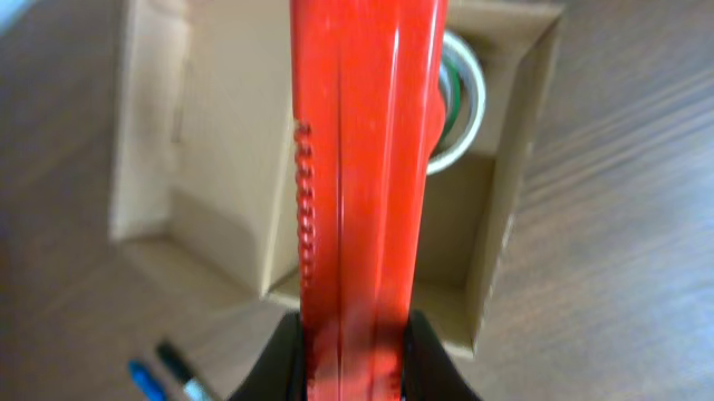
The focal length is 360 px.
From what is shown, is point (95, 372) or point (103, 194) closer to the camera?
point (103, 194)

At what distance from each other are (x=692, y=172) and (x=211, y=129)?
34.5 centimetres

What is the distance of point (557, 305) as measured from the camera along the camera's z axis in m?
0.29

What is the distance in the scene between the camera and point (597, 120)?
265mm

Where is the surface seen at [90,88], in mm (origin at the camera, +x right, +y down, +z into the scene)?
(-265, -112, 355)

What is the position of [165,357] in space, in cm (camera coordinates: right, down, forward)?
(-20.1, 16.3, 37.6)

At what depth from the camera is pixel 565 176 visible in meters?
0.28

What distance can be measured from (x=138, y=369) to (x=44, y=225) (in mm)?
187

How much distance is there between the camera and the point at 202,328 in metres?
0.36

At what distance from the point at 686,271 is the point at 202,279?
348mm

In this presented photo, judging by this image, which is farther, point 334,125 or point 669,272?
point 669,272

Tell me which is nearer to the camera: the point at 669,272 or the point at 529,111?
the point at 529,111

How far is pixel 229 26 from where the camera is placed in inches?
9.65

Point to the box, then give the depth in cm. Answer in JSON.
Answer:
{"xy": [524, 145], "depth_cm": 20.5}

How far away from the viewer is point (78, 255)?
38.5cm

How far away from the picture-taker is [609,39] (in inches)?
10.13

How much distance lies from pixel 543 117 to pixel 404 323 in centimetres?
24.9

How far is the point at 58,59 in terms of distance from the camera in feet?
1.18
